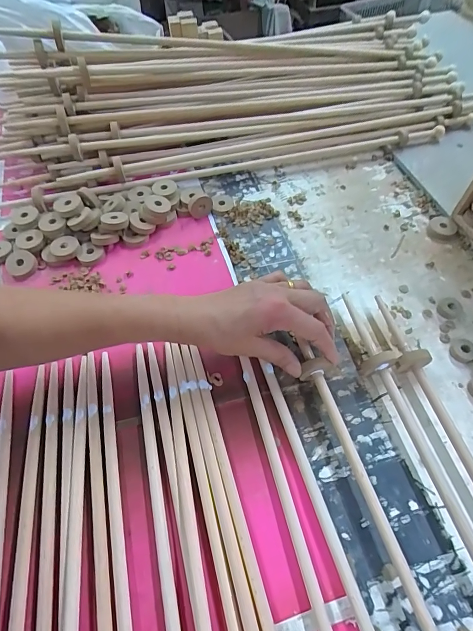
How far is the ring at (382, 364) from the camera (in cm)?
36.4
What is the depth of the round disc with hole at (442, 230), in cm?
48.5
